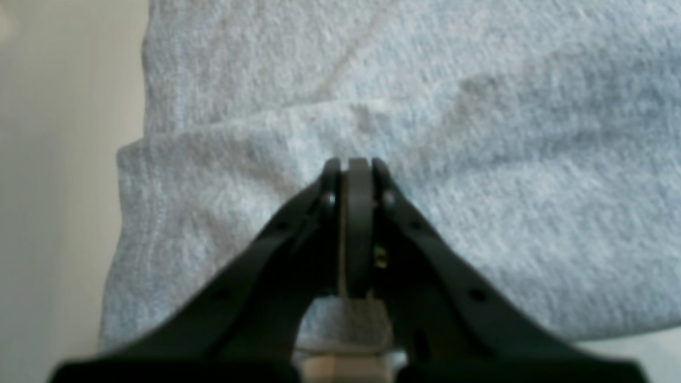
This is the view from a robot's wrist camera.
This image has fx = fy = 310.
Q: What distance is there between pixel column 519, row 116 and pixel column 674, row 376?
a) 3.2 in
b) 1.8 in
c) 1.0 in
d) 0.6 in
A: a) 3.2 in
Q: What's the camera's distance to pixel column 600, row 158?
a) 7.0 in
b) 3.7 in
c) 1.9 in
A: b) 3.7 in
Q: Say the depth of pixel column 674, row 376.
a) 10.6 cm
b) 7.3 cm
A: b) 7.3 cm
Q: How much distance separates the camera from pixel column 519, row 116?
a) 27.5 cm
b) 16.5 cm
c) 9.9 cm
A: c) 9.9 cm
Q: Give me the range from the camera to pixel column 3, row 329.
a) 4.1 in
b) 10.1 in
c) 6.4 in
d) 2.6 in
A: c) 6.4 in
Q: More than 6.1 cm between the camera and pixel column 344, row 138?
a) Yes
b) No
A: a) Yes
